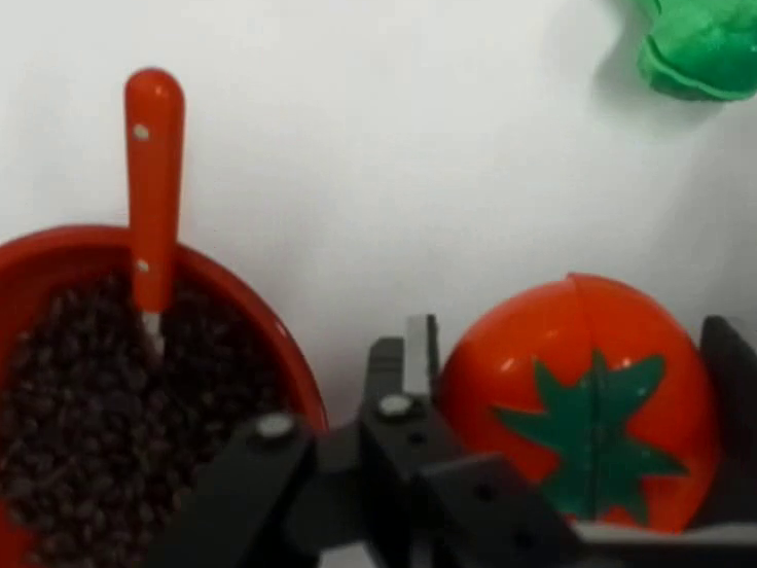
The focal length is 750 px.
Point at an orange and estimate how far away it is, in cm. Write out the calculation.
Pixel: (623, 346)
Edges: (483, 318), (711, 482)
Size in the image = √((711 − 483)² + (482 − 318)²) = 281 px
Actual size ≈ 5.4 cm
Distance from the camera = focal length × actual size ÷ size in the image = 750 × 5.4 ÷ 281 = 14.4 cm
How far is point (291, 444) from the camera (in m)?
0.112
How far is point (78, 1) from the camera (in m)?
0.309
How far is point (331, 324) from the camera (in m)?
0.311
